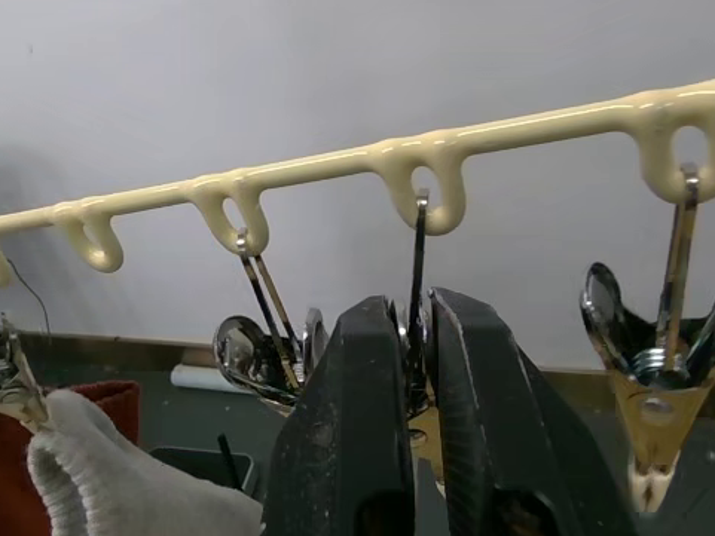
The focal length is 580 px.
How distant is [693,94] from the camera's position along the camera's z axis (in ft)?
0.366

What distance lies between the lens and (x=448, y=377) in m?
0.085

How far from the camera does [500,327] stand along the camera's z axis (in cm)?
8.4

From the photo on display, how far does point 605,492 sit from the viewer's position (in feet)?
0.204

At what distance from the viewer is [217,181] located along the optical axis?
0.450 ft

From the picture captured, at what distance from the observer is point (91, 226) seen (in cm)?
15.1

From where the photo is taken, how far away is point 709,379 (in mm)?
134

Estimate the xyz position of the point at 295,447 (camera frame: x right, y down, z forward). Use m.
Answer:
(-0.007, 0.021, 0.068)

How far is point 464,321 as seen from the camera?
0.086 metres

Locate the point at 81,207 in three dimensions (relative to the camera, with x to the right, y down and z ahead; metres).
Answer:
(-0.072, -0.016, 0.149)

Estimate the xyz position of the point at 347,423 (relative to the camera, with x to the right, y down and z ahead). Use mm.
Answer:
(-1, 18, 67)

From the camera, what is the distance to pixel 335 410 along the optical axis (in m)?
0.070
